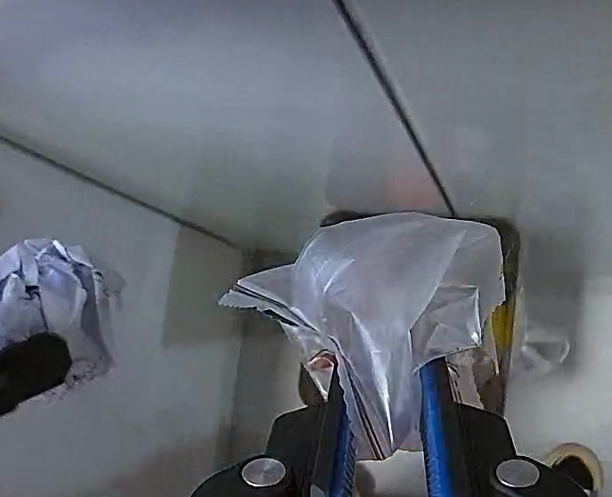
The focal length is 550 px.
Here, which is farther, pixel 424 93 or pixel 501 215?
pixel 501 215

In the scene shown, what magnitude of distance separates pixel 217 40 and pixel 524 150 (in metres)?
0.188

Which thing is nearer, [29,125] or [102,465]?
[29,125]

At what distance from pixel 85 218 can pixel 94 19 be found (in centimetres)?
39.3

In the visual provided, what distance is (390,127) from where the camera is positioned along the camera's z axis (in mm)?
307

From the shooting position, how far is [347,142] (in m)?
0.342

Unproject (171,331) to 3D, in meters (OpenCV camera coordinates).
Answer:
(-0.186, 0.114, 0.735)

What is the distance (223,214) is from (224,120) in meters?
0.314

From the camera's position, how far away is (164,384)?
28.73 inches

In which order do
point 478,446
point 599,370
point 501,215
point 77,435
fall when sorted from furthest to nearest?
point 599,370 > point 77,435 > point 501,215 > point 478,446

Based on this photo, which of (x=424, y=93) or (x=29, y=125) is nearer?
(x=424, y=93)

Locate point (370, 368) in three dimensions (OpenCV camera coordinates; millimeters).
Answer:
(13, 24, 108)

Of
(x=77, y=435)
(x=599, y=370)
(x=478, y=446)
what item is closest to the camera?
(x=478, y=446)

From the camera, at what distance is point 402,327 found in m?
0.109

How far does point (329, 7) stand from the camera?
0.640ft

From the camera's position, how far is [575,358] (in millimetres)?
713

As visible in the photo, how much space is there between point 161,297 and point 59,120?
1.225 feet

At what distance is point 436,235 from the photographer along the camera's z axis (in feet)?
0.397

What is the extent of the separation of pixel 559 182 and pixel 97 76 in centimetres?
30.4

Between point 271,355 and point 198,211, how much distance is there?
0.338 meters

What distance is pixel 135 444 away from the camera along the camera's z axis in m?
0.676

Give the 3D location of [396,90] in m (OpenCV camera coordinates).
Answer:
(0.044, -0.078, 0.260)

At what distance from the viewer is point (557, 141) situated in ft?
0.927
